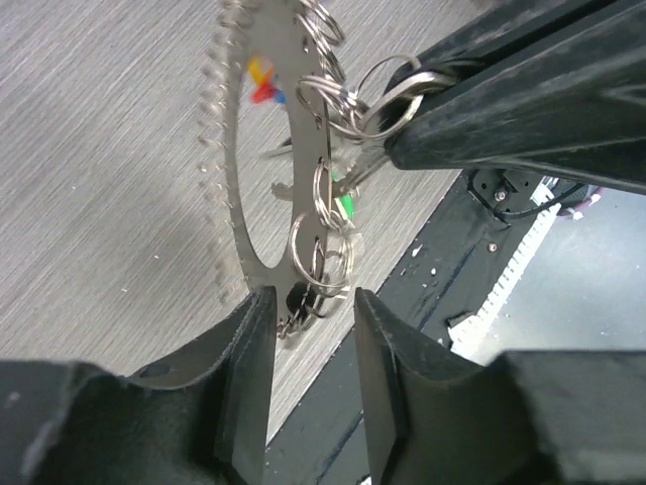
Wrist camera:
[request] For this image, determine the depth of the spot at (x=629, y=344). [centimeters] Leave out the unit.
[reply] 48.9
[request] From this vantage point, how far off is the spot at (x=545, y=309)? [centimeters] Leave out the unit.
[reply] 44.4
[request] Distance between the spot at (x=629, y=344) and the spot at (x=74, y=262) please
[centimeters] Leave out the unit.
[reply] 61.1
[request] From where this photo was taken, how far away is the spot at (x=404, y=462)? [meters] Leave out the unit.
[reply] 0.072
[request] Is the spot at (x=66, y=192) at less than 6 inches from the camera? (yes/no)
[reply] no
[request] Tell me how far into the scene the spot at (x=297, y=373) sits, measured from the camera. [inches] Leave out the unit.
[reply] 13.8
